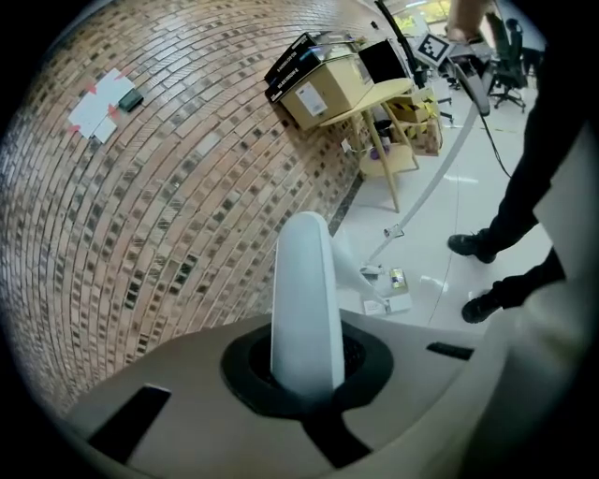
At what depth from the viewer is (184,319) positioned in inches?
21.91

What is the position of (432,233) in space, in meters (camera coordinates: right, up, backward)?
(0.771, 0.015, -0.654)

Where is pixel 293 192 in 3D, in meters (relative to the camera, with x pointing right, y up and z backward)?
(-0.049, 0.260, -0.815)

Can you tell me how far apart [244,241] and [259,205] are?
0.20m

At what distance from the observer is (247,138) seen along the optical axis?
0.58 meters

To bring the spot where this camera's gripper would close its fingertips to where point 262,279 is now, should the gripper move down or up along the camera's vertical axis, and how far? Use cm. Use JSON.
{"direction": "down", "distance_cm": 20.9}

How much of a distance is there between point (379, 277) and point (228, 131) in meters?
1.08

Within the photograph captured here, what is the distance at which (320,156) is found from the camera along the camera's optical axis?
34.67 inches

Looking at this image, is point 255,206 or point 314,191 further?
point 314,191

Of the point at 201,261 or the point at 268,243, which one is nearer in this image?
the point at 201,261

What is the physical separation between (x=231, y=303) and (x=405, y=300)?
938 millimetres

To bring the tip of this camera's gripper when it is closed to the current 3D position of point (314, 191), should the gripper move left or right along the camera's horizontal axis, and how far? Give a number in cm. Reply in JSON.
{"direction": "right", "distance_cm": 7.4}

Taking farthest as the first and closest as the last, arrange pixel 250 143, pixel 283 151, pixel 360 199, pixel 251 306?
pixel 360 199
pixel 251 306
pixel 283 151
pixel 250 143

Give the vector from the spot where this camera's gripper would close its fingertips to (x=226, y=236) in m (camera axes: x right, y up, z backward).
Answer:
(-0.369, 0.052, -0.526)

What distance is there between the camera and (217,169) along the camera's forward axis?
53.8 cm

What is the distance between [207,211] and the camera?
555 mm

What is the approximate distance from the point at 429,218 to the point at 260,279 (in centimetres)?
111.3

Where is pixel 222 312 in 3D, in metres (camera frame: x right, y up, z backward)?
(-0.455, -0.438, -0.691)

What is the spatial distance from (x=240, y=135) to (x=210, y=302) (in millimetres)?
863

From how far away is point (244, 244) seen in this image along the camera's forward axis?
0.70 meters

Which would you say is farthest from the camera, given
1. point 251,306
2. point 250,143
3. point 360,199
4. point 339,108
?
point 360,199

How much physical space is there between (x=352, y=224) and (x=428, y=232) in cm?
53.3

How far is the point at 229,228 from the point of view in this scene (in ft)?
2.10

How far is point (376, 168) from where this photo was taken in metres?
0.83

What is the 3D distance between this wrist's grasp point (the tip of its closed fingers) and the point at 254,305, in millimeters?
865

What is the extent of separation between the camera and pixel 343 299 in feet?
2.63
